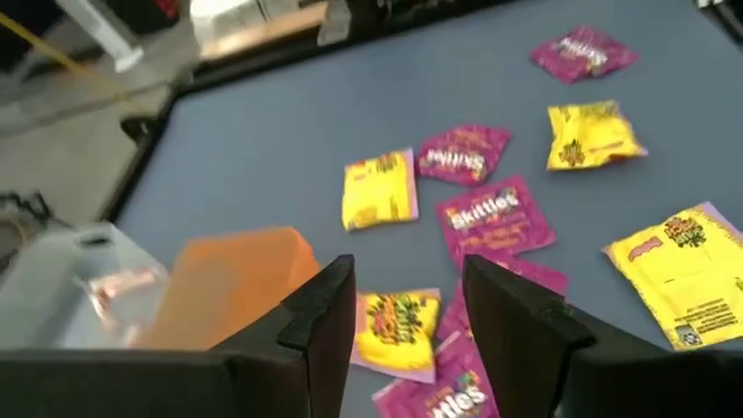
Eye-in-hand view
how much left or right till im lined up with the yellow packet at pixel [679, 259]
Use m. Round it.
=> right by 0.19 meters
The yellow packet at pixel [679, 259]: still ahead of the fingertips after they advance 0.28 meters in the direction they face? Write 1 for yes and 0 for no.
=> 0
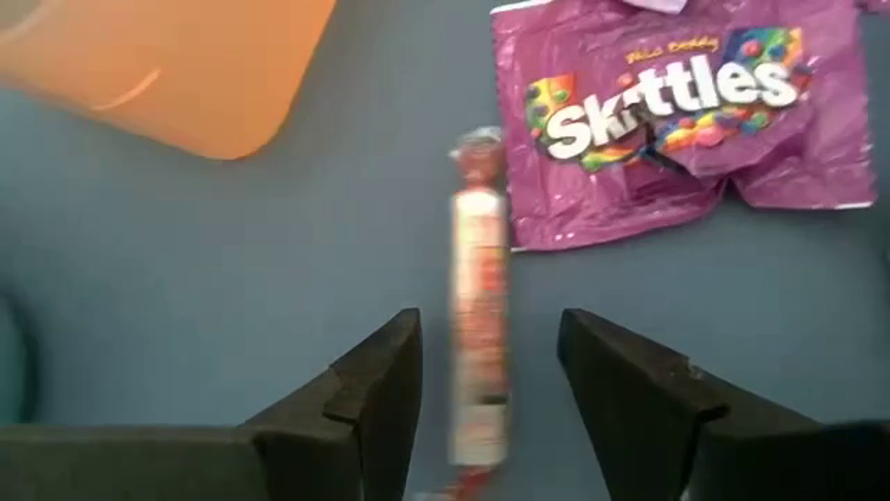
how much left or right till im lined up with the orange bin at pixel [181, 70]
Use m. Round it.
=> left by 0.07 meters
